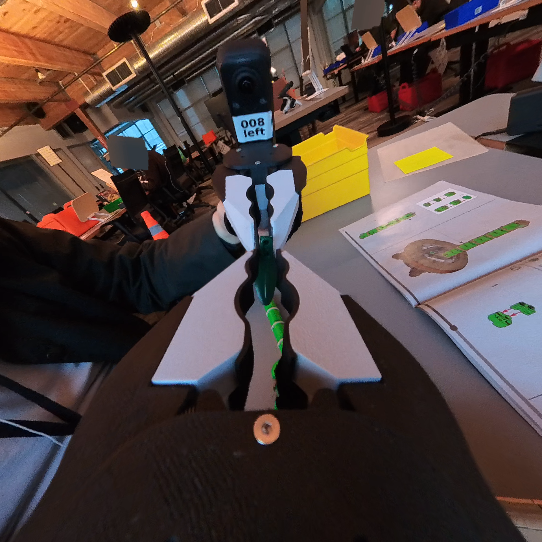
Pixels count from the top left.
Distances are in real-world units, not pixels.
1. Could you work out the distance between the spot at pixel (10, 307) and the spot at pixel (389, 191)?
The direct distance between the spot at pixel (10, 307) and the spot at pixel (389, 191) works out to 58.1cm.
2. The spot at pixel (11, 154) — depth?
The distance between the lens and the spot at pixel (11, 154) is 465.8cm.
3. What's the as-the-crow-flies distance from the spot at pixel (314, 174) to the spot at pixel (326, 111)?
The spot at pixel (326, 111) lies at a distance from the spot at pixel (314, 174) of about 149.2cm.
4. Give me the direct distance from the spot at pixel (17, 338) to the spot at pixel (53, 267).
The 3D distance between the spot at pixel (17, 338) and the spot at pixel (53, 267) comes to 10.8cm.
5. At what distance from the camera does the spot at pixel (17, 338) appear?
From the viewpoint of this photo, the spot at pixel (17, 338) is 27.7cm away.
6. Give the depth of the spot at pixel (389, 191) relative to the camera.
The spot at pixel (389, 191) lies at roughly 40.8cm from the camera.
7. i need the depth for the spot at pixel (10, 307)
The distance from the camera to the spot at pixel (10, 307) comes out to 28.2cm.
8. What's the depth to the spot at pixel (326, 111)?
The z-distance from the camera to the spot at pixel (326, 111) is 154.1cm.
